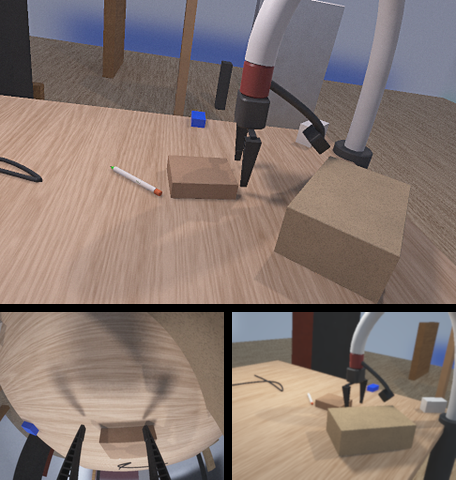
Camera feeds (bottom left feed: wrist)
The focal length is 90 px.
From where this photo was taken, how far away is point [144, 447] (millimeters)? Its depth is about 135 millimeters.
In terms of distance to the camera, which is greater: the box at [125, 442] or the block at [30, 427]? The block is the more distant one.
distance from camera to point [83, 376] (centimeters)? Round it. Estimated at 9 centimeters.
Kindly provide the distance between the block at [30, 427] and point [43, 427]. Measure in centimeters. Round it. Approximately 5 centimeters.
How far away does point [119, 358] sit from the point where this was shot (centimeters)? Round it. I'd say 8 centimeters.
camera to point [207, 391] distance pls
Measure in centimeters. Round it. Around 7 centimeters.
